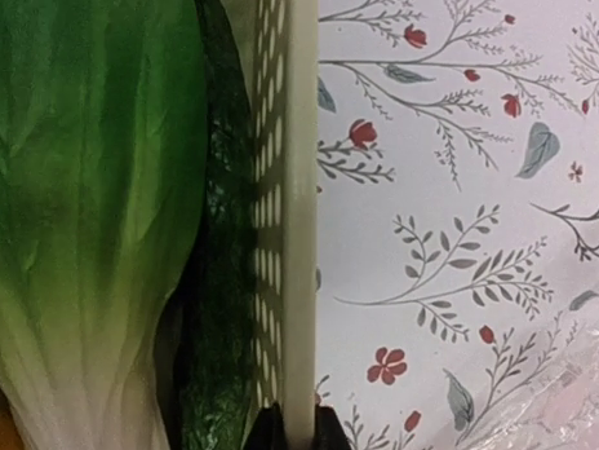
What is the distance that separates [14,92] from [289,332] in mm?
80

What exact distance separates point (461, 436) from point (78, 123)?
0.628 feet

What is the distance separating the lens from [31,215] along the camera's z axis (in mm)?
87

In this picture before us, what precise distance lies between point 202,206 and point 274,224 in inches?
1.31

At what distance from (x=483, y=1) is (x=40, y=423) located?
243 millimetres

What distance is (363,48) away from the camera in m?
0.173

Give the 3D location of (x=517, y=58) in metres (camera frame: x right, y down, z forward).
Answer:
(0.107, -0.080, 0.186)

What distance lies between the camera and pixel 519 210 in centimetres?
18.3

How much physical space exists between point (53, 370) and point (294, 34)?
0.095 meters

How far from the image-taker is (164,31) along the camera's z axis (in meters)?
0.093

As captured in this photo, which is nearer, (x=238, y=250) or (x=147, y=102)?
(x=147, y=102)

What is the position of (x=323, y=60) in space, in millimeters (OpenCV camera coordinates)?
(10, -67, 170)

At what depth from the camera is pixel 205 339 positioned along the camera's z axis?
0.128m

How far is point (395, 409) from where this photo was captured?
170 millimetres

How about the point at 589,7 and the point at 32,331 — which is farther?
the point at 589,7

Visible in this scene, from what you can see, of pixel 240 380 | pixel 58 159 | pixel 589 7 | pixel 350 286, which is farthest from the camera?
pixel 589 7

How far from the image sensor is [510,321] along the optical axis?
181 millimetres

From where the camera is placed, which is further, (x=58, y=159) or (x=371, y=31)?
(x=371, y=31)

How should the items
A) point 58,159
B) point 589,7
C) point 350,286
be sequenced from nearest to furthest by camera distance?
point 58,159, point 350,286, point 589,7

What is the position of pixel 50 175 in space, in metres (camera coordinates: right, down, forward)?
(-0.055, -0.010, 0.087)

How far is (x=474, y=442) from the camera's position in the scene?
0.176 meters

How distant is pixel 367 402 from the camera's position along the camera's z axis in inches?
6.64

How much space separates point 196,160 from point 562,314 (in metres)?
0.182
